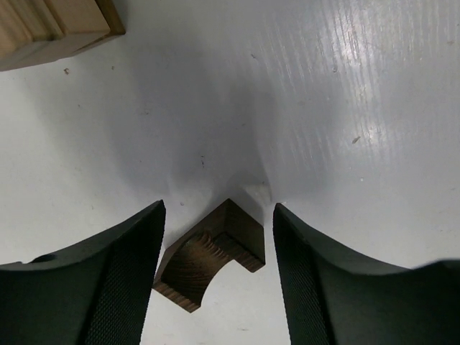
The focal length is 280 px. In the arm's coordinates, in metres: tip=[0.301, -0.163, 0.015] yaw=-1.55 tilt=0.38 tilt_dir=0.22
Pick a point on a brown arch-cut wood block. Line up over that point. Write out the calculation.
Brown arch-cut wood block: pixel (227, 235)
Where the gripper would land: (217, 207)
Gap right in the picture ≈ 0.007 m
Gap up in the picture ≈ 0.001 m
Picture right, in the arm's axes = (cos(yaw), sin(yaw)) = (cos(-1.55), sin(-1.55)) = (0.021, -1.000)
Picture up, in the arm's axes = (-sin(yaw), cos(yaw)) = (1.000, 0.021)
Move = gap right * picture right + gap up * picture up = 0.007 * (0.021, -1.000) + 0.001 * (1.000, 0.021) = (0.001, -0.007) m
New position = tip + move = (0.301, -0.163) + (0.001, -0.007) = (0.302, -0.170) m
Distance to move = sqrt(0.001^2 + (-0.007)^2) = 0.007 m
Lined up before moving (within 0.02 m)? 0.007 < 0.02, so yes
